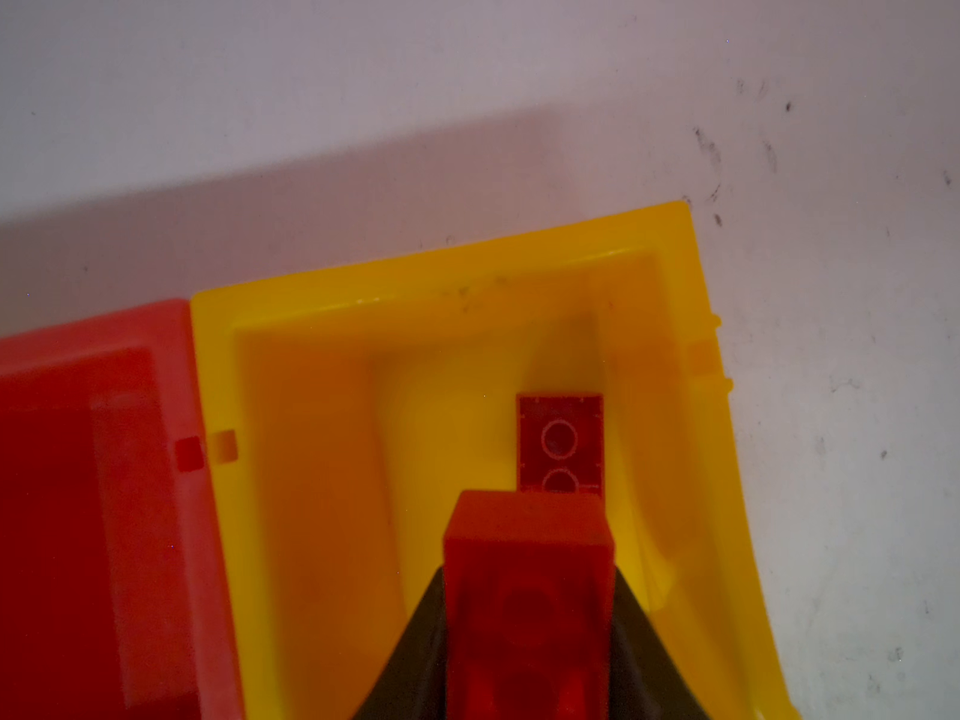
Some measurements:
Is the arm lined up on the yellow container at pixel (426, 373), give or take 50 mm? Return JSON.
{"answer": true}

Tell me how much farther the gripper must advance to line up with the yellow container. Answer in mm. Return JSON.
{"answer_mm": 84}

